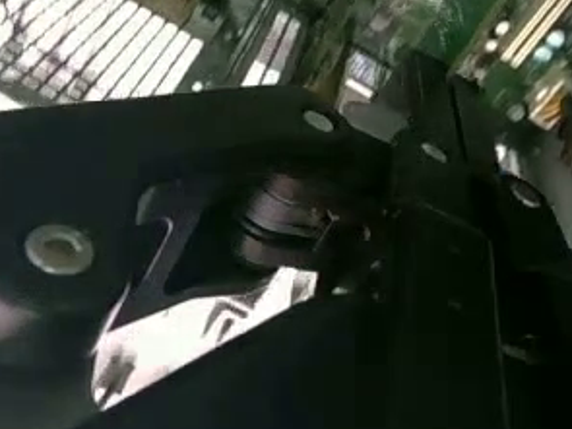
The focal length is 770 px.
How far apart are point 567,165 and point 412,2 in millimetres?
103

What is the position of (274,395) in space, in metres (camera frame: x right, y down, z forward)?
(-0.001, 0.017, 0.076)

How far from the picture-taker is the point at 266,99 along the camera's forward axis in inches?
4.52

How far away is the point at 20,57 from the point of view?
268 mm

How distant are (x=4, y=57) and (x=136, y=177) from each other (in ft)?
0.639

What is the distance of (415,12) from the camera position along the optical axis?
34.7 cm

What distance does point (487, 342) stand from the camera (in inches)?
3.25

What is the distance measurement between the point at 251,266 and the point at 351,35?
26.5cm

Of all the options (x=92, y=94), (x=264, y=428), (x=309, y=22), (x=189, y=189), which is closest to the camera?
(x=264, y=428)

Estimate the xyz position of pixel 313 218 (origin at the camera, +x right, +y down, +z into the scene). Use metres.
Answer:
(0.004, 0.000, 0.116)

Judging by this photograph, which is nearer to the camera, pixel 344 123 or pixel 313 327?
pixel 313 327

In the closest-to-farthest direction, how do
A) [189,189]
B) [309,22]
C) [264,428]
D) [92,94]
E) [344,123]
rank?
1. [264,428]
2. [189,189]
3. [344,123]
4. [92,94]
5. [309,22]

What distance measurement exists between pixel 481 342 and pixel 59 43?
238 mm

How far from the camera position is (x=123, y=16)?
12.52 inches

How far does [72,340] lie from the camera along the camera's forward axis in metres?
0.075

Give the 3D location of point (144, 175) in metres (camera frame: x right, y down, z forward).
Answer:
(-0.016, -0.005, 0.091)

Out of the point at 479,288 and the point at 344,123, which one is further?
the point at 344,123

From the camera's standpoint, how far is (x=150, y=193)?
0.092 metres

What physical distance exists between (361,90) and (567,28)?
0.099 meters

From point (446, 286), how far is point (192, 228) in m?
0.037

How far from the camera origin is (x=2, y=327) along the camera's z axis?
73mm

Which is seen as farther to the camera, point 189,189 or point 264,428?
point 189,189

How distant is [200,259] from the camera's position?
0.109 m
